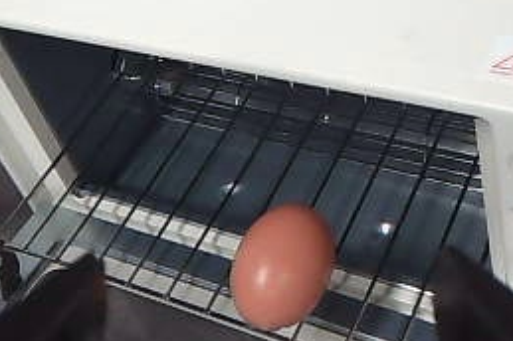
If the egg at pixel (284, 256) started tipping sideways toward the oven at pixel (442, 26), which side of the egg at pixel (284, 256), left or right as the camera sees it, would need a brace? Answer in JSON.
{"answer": "right"}
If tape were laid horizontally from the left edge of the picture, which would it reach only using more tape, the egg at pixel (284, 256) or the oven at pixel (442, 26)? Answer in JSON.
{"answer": "the oven"}
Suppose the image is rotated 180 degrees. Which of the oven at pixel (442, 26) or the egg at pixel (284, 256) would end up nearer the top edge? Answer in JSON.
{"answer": "the egg"}
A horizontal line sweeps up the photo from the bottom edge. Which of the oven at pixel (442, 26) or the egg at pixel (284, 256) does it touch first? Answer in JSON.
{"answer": "the egg"}
